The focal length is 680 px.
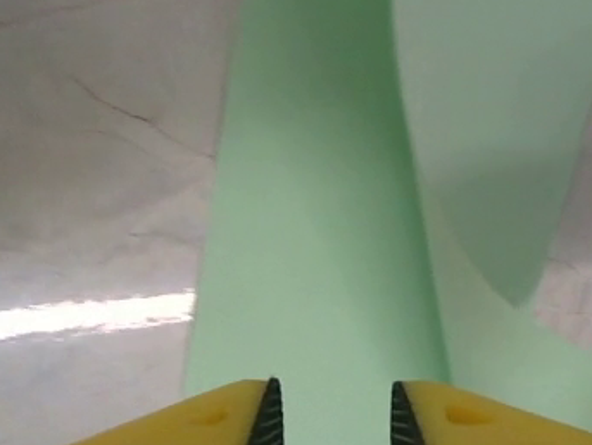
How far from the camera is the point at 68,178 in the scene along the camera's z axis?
123 millimetres

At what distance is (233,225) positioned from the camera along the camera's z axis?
142 mm

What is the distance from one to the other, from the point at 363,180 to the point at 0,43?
0.08 meters

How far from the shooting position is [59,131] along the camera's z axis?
12.0 centimetres

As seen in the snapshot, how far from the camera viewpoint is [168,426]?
0.08 meters

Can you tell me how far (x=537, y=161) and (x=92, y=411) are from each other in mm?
122

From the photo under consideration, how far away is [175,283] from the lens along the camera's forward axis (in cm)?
14.0

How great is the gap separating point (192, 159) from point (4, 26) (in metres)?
0.04

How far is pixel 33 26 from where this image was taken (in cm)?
11.2

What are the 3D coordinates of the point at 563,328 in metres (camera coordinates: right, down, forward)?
(0.081, 0.032, 0.203)

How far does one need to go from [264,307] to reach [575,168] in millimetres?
96

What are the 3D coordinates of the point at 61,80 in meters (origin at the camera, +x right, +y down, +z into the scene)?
(-0.040, -0.025, 0.117)

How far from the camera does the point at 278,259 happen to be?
5.88 inches

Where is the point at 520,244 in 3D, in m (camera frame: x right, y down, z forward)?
(0.061, 0.006, 0.183)

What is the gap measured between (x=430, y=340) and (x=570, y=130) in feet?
0.22

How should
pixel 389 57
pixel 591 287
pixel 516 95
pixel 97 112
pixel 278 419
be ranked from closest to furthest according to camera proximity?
pixel 278 419 < pixel 97 112 < pixel 389 57 < pixel 516 95 < pixel 591 287

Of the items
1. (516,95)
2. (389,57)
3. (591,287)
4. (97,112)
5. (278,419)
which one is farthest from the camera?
(591,287)

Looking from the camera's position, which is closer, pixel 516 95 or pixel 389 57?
pixel 389 57

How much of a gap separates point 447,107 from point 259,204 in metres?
0.05

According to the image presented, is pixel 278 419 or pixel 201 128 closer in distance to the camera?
pixel 278 419

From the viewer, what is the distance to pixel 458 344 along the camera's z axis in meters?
0.18

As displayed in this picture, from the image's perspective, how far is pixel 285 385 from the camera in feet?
0.53

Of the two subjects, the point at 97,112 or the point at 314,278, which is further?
the point at 314,278
